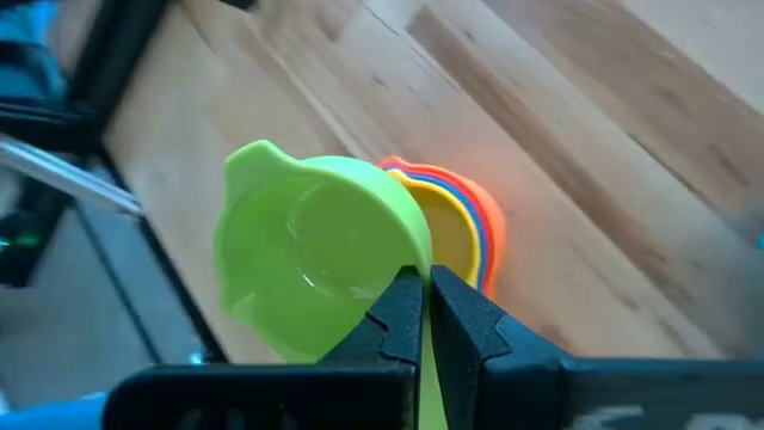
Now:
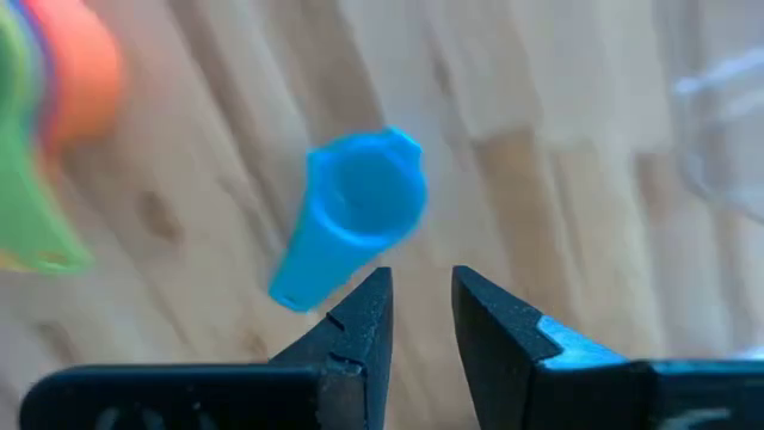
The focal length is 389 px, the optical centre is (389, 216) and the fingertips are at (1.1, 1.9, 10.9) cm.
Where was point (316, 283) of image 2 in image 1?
out of view
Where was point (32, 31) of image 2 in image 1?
[473, 210]
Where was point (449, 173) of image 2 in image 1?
out of view
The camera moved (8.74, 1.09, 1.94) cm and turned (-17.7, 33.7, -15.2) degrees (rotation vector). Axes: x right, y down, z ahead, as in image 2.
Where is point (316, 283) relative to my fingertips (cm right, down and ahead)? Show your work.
Same point in image 1: out of view, so can't triangulate
Depth: about 23.5 cm
Right of the camera = (x - centre x) * depth / focal length = (316 - 389) * 23.5 / 389 = -4.4 cm
Down from the camera = (y - centre y) * depth / focal length = (283 - 216) * 23.5 / 389 = 4.0 cm
Offset = (right, down, depth) - fingertips = (-4.4, 4.0, 23.5) - (1.1, 1.9, 10.9) = (-5.5, 2.1, 12.6) cm
Would closing now pinch that exact spot? no
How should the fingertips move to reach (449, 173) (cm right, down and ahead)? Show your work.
Same point in image 1: out of view, so can't triangulate
Depth: about 23.9 cm
Right of the camera = (x - centre x) * depth / focal length = (449 - 389) * 23.9 / 389 = 3.7 cm
Down from the camera = (y - centre y) * depth / focal length = (173 - 216) * 23.9 / 389 = -2.6 cm
Offset = (right, down, depth) - fingertips = (3.7, -2.6, 23.9) - (1.1, 1.9, 10.9) = (2.6, -4.5, 13.0) cm
Would closing now pinch that exact spot? no
